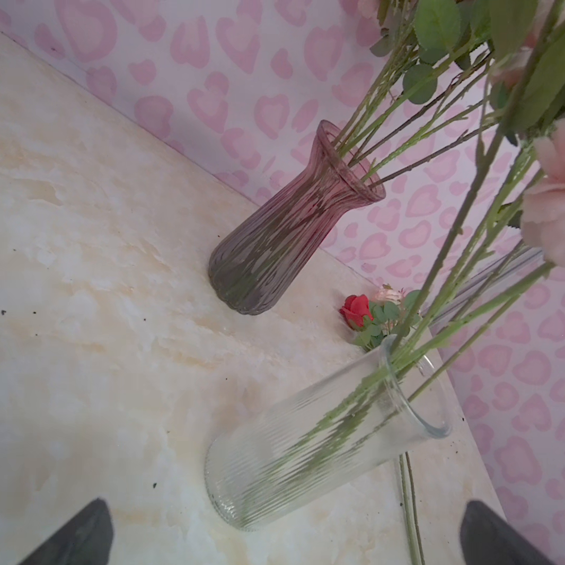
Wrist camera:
The lateral shift required before the jaws line up with the purple ribbed vase is 0.6 centimetres right.
The forward offset of the purple ribbed vase from the gripper's fingertips along the gripper's axis is 32.9 centimetres.
